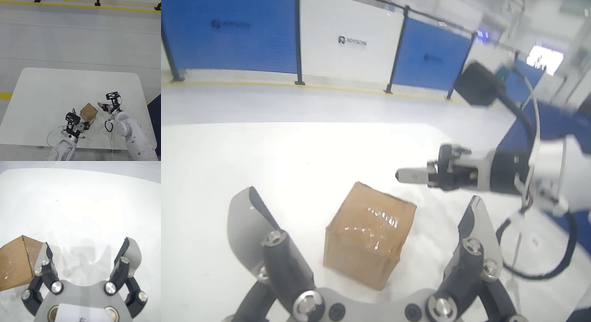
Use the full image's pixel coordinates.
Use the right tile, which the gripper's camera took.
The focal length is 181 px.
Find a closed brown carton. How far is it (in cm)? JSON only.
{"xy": [365, 248], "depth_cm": 16.6}
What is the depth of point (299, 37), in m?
2.208
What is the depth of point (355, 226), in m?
0.174
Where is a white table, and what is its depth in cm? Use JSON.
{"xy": [218, 159], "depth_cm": 32.0}
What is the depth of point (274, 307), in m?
0.182
